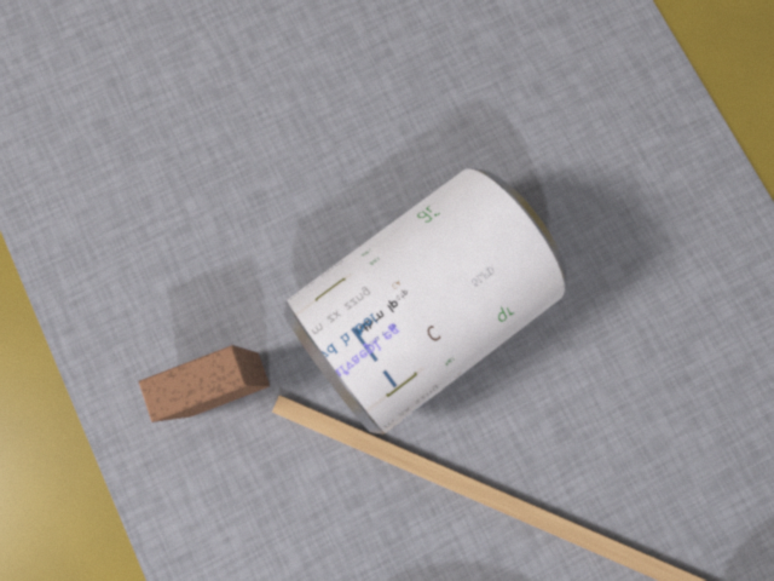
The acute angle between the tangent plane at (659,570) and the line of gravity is 89°.
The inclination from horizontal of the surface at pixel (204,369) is 0°.
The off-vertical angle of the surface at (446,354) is 46°.
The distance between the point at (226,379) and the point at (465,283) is 107 millimetres.
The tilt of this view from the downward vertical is 9°.
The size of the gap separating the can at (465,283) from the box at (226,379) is 24 millimetres.
